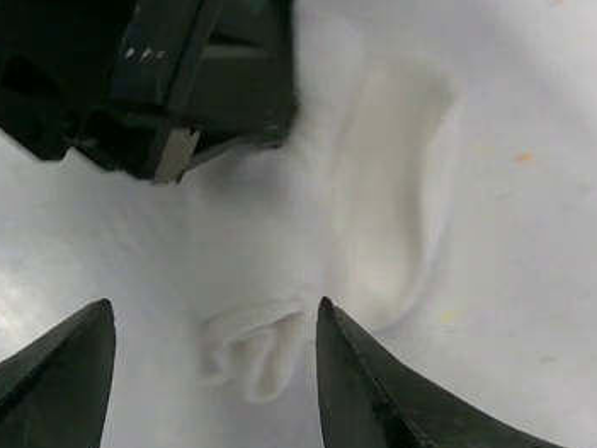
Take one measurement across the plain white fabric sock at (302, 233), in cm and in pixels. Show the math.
Physical span: about 12.2 cm
Edge pixels: (206, 373), (422, 61)
Span in the image = sqrt((422 - 206)^2 + (373 - 61)^2) = 379 px
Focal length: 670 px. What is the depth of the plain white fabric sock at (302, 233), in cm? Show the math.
Distance = focal length * physical span / span in the image = 670 * 12.2 / 379 = 21.6 cm
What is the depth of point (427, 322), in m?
0.21
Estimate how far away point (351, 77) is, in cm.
21.2
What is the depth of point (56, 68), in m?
0.10
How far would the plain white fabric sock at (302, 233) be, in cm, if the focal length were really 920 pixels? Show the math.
Distance = focal length * physical span / span in the image = 920 * 12.2 / 379 = 29.6 cm
